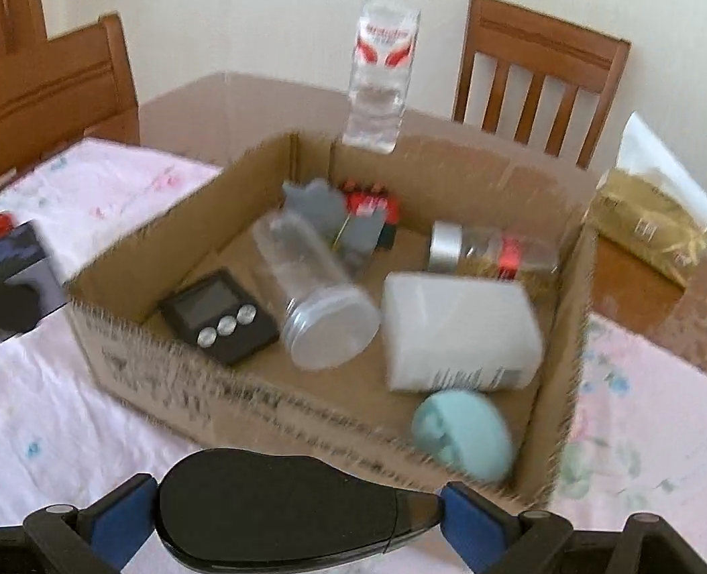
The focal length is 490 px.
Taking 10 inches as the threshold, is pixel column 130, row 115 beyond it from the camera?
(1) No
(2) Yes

2

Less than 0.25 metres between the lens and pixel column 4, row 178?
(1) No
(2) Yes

1

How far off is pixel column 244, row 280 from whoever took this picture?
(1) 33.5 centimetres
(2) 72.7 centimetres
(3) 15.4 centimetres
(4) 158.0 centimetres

1

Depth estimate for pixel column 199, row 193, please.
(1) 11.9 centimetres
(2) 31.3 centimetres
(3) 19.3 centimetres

2

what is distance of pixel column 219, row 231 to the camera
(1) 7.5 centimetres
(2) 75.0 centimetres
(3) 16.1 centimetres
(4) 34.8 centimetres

4

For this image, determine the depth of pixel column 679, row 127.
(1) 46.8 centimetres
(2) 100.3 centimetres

2

